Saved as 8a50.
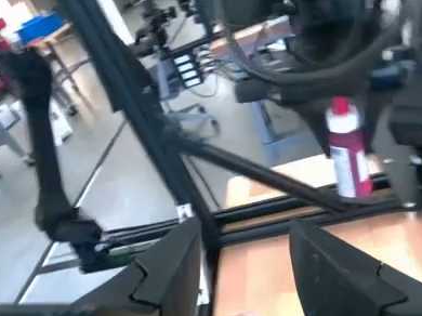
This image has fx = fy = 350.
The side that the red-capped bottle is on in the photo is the right.
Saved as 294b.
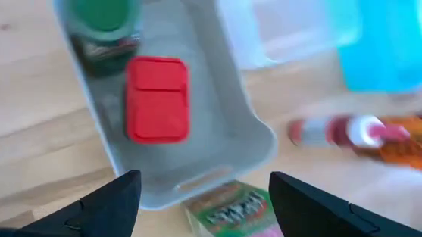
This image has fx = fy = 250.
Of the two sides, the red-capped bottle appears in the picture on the right.
